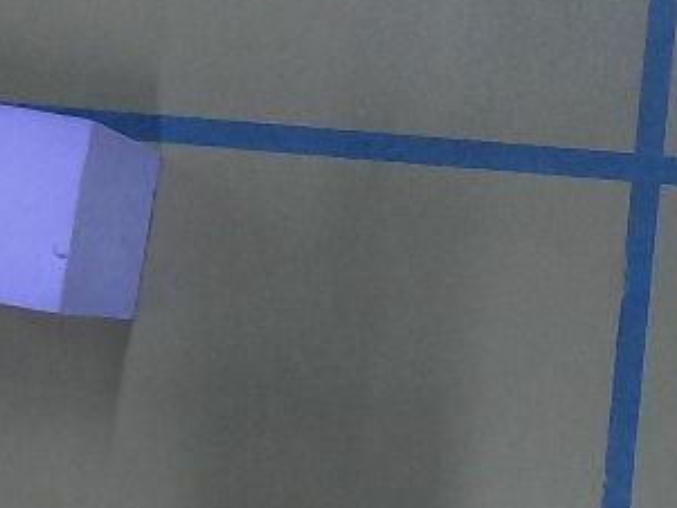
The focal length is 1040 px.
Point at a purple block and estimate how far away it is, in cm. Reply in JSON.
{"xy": [7, 207], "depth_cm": 31.8}
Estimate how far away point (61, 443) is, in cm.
37.5
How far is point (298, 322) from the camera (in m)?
0.372
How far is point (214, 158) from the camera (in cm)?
37.7
